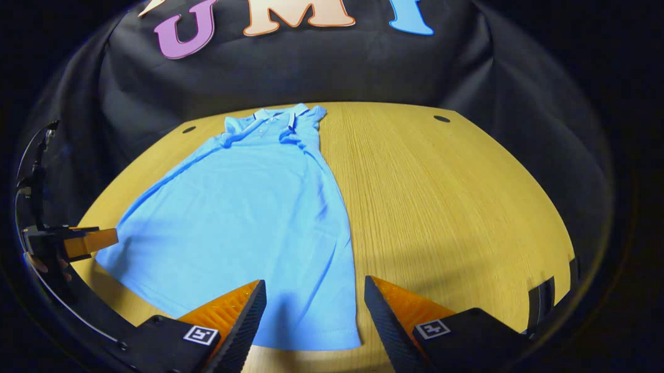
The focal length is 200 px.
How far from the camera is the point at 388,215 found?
9.21 inches

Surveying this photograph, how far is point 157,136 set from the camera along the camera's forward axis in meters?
0.59

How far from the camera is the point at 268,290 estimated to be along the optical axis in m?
0.16

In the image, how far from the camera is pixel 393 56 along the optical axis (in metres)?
0.52

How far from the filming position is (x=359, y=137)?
40.6 cm

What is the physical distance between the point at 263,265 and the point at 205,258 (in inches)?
3.02

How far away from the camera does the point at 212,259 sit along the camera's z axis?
18.6cm

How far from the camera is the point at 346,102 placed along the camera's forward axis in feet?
2.11

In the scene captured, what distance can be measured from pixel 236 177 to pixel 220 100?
53.0 centimetres

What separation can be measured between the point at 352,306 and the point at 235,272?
12.7cm

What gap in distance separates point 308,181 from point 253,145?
197 millimetres

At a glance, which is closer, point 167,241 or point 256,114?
point 167,241

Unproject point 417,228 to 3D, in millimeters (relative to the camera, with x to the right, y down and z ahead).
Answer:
(102, 55, 216)

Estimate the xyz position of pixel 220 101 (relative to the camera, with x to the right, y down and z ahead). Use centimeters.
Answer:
(-40.7, -37.4, 60.7)

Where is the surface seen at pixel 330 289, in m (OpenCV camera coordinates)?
(0.001, 0.109, 0.163)

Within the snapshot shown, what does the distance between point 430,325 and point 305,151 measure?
13.26 inches

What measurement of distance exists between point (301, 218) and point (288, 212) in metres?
0.02

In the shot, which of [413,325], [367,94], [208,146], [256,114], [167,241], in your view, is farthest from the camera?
[367,94]

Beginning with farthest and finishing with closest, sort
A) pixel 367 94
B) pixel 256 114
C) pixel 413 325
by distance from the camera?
pixel 367 94 → pixel 256 114 → pixel 413 325

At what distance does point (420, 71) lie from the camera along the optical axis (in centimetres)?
55.5

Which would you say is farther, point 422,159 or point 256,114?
point 256,114

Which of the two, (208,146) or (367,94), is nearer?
(208,146)

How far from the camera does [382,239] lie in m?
0.21
